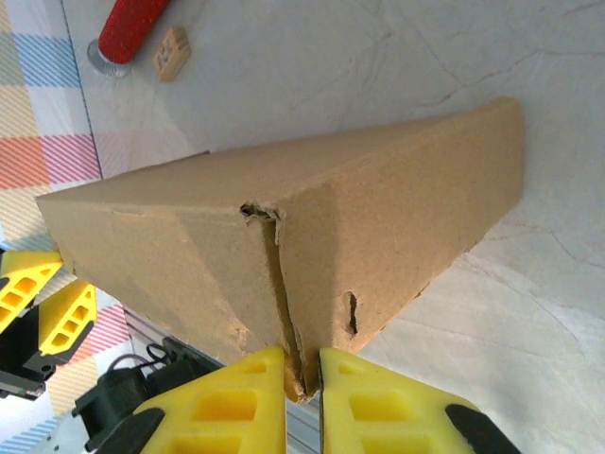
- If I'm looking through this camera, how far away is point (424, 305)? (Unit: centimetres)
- 24.6 cm, roughly.
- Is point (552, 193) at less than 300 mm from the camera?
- yes
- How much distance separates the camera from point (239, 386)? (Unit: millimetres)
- 72 mm, roughly.
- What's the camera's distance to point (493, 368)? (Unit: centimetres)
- The depth is 22.0 cm.
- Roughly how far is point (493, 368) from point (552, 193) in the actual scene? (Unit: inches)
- The distance is about 4.3 in.
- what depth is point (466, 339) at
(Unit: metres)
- Its depth is about 0.229 m.
